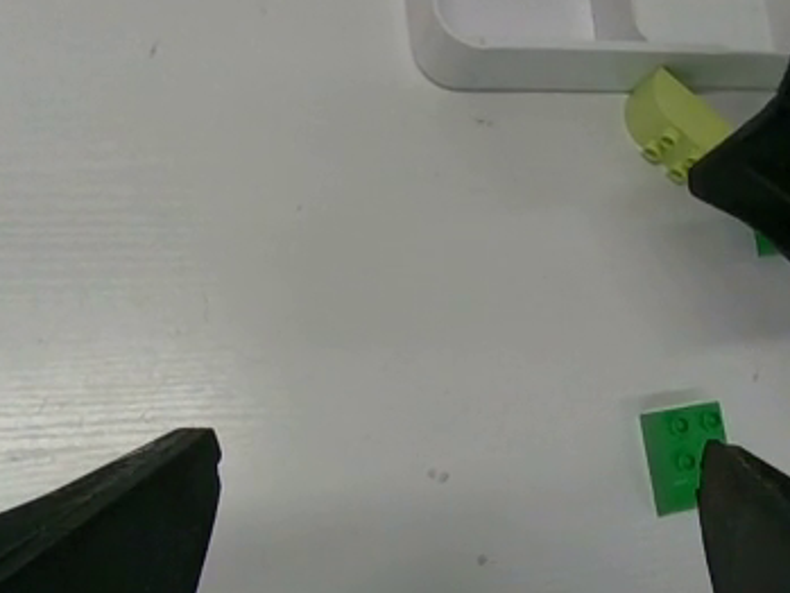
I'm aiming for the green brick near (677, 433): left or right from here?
Right
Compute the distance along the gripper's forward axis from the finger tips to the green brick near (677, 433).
~143 mm
